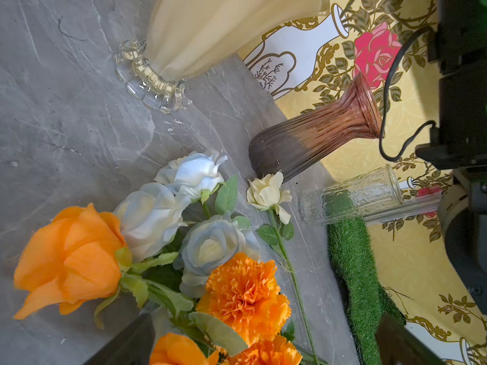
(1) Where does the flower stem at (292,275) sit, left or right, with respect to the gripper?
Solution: right
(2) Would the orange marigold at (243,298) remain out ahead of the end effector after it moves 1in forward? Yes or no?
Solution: yes
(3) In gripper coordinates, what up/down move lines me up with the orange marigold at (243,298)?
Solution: down by 2.3in
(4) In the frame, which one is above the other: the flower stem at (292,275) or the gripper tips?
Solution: the flower stem at (292,275)
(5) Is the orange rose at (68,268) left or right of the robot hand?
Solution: left
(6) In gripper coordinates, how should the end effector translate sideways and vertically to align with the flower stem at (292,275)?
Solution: right by 2.2in / down by 8.6in
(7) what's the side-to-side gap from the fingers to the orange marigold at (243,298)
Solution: left by 0.6in
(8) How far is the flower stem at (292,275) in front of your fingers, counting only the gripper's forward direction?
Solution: 9.8in
